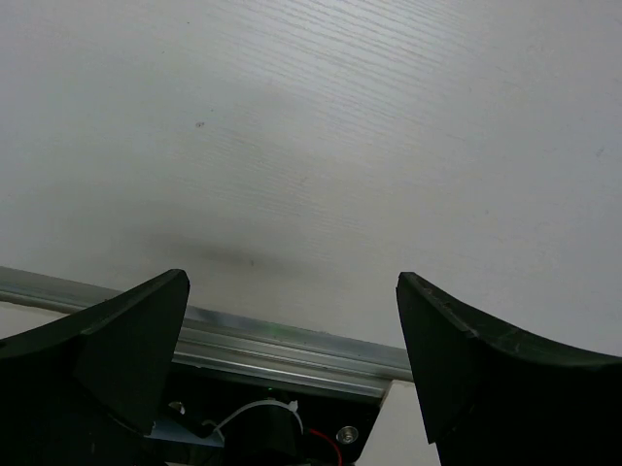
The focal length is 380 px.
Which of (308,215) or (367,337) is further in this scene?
(367,337)

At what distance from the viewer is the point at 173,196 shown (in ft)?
0.866

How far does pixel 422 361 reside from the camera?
11.8cm

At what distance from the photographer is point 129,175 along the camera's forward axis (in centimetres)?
25.6

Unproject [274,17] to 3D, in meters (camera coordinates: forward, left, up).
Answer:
(0.236, 0.018, 0.137)

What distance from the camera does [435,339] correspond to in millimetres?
105

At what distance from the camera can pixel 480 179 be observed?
286mm

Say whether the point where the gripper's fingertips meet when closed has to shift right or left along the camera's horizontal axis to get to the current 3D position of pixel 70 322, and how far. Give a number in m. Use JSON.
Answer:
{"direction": "left", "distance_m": 0.052}

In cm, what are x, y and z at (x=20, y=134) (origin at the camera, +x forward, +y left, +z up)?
(24.1, 18.0, 6.5)

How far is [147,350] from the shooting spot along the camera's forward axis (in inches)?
4.55

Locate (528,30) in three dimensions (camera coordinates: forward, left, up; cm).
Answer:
(25.6, -15.3, 14.0)

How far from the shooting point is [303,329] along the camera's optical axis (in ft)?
1.017

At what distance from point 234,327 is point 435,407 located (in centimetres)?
21.9

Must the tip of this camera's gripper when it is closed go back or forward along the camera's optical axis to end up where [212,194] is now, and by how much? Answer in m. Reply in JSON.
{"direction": "forward", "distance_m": 0.117}

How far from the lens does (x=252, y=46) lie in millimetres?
240

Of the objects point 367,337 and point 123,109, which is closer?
point 123,109

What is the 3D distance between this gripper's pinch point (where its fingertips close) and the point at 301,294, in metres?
0.153

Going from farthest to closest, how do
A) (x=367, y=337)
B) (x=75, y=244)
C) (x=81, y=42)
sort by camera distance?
(x=367, y=337) → (x=75, y=244) → (x=81, y=42)

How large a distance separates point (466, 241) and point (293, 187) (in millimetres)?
144

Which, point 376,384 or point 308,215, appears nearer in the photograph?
point 308,215

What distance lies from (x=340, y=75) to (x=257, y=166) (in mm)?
82

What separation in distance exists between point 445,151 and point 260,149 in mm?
133

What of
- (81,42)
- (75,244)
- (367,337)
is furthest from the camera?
(367,337)

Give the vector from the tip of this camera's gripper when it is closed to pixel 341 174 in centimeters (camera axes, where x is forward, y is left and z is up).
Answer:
(12.3, -3.2, 6.1)

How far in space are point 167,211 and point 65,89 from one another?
9.6 centimetres

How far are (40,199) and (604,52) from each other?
404mm

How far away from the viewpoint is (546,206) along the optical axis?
30.0 cm
